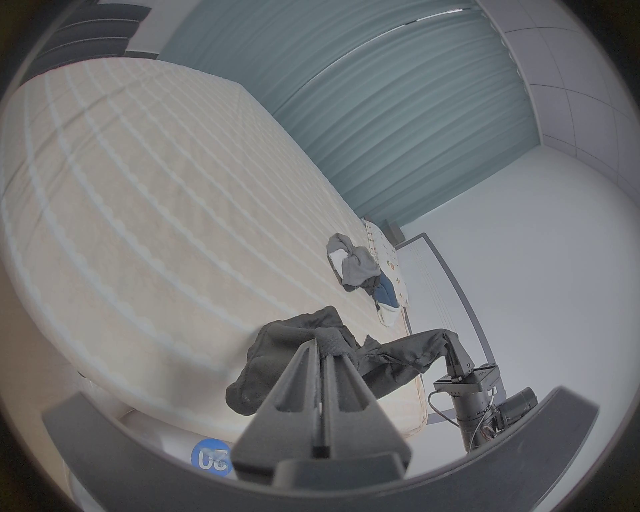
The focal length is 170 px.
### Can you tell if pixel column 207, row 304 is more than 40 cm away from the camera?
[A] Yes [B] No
B

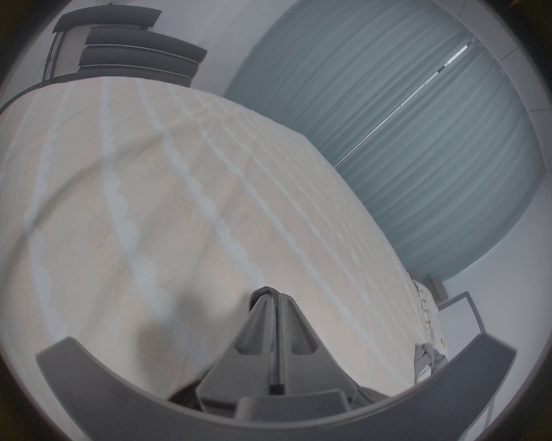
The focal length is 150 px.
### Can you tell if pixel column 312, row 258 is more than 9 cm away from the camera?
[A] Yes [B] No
A

